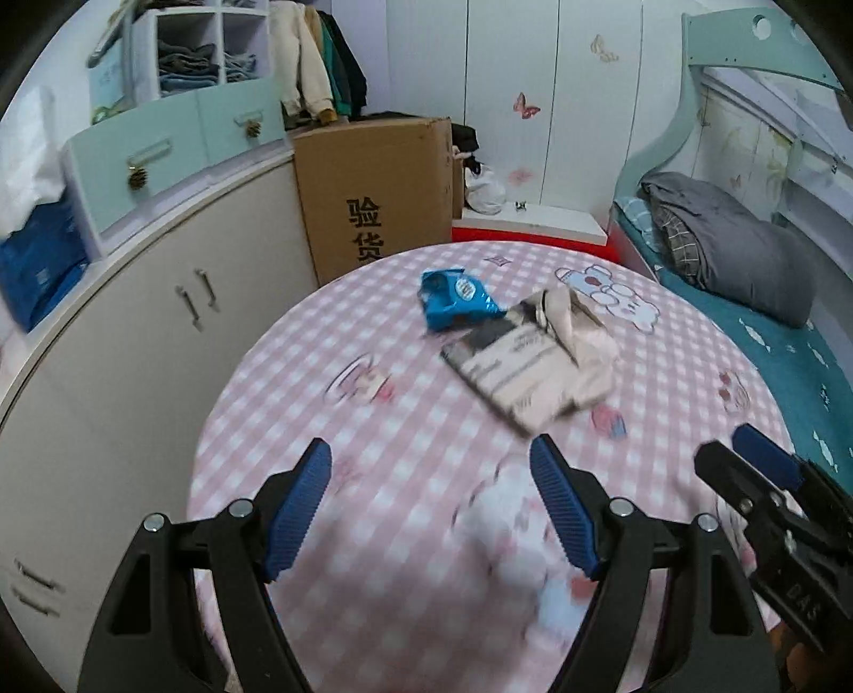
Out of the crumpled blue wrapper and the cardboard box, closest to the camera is the crumpled blue wrapper.
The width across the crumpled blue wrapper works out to 2.4 inches.
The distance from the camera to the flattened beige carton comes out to 9.6 inches.
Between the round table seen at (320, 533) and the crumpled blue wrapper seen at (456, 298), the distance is 8.3 inches.
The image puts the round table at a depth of 6.6 inches.
